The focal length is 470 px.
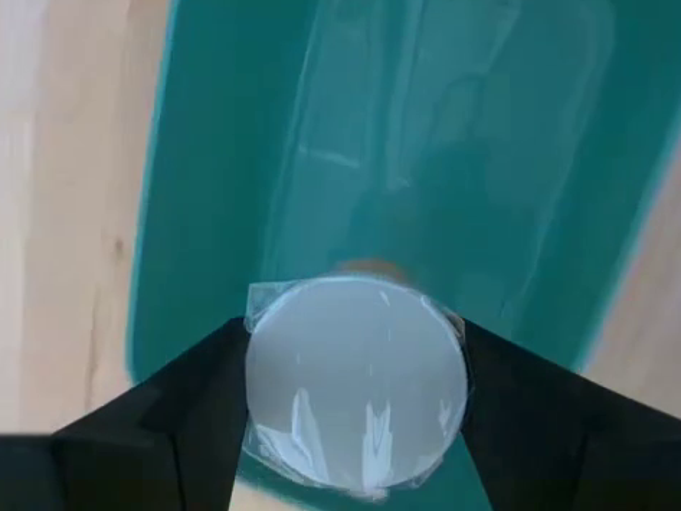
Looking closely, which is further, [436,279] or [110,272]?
[110,272]

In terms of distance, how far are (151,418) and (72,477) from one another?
2.3cm

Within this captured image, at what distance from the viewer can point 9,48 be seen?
228mm

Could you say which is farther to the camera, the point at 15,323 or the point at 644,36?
the point at 15,323

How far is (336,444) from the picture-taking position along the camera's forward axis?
0.093 meters

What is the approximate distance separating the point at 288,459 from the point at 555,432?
2.06 inches

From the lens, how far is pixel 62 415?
0.259m

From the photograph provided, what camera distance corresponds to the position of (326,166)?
7.92 inches

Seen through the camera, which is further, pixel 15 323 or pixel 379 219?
pixel 15 323

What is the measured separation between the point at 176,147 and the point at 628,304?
178 mm

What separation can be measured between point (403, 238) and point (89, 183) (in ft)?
0.528

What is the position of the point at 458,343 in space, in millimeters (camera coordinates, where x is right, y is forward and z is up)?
(23, 93, -17)

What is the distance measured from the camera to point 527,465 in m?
0.074

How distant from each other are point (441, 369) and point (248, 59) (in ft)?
0.404

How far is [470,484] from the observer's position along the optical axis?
0.156 m

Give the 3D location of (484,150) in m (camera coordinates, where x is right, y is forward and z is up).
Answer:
(0.057, 0.189, 0.042)

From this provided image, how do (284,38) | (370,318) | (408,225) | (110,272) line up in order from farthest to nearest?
(110,272) > (408,225) > (284,38) > (370,318)

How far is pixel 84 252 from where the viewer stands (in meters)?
0.238

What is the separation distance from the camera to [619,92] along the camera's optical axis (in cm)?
17.0

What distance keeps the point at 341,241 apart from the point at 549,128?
0.092m

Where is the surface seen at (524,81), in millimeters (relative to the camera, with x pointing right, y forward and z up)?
(70, 182, 66)

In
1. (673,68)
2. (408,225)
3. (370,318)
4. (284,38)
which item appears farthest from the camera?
(408,225)

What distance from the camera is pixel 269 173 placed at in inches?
7.70
